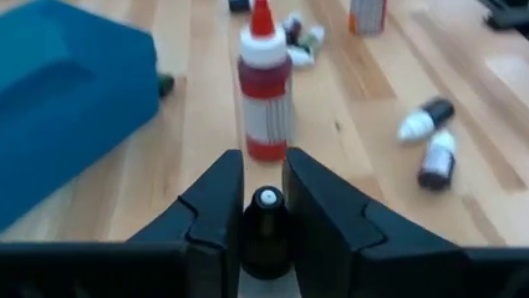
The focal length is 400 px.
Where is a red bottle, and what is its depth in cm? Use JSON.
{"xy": [264, 62], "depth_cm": 23.8}
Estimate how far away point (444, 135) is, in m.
0.268
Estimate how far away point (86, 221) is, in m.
0.266
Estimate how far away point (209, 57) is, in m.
0.408
